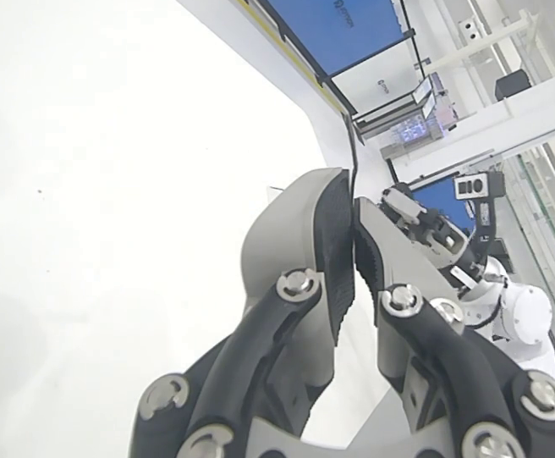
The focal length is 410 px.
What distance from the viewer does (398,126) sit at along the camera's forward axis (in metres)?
4.118

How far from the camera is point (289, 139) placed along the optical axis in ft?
2.204

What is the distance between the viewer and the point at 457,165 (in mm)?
3844

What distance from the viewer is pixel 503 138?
3.527 meters

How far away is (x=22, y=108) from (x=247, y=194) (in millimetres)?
249

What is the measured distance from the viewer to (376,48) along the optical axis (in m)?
2.983

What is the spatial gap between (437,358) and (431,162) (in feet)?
14.335

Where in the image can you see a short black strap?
[349, 145]

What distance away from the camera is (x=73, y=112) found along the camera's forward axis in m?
0.305

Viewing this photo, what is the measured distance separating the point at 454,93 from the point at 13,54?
17.711 feet

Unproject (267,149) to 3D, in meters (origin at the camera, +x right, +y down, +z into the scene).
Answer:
(-0.012, -0.121, 0.578)

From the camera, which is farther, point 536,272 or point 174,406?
point 536,272

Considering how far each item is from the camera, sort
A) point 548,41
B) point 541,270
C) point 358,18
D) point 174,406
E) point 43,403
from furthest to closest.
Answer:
1. point 541,270
2. point 548,41
3. point 358,18
4. point 43,403
5. point 174,406

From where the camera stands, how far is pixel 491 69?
4.670 meters

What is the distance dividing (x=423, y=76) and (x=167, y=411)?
3.873m

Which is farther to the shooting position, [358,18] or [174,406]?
[358,18]

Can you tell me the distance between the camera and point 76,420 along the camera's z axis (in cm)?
23.5

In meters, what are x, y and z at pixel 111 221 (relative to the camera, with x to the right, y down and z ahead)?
(-0.116, -0.007, 0.301)
